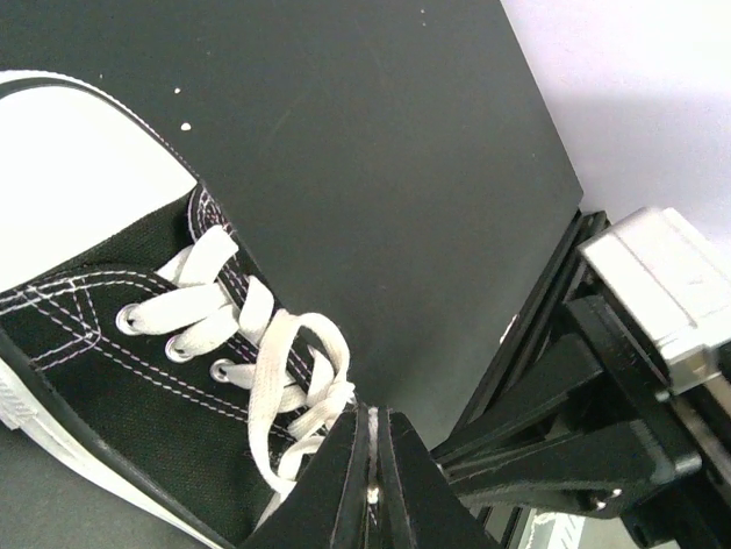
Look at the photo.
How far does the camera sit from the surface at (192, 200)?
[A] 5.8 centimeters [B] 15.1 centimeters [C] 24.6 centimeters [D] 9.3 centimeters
B
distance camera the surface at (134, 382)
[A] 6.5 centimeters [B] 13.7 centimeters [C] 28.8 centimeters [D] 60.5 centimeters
B
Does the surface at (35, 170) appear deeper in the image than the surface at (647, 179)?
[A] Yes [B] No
B
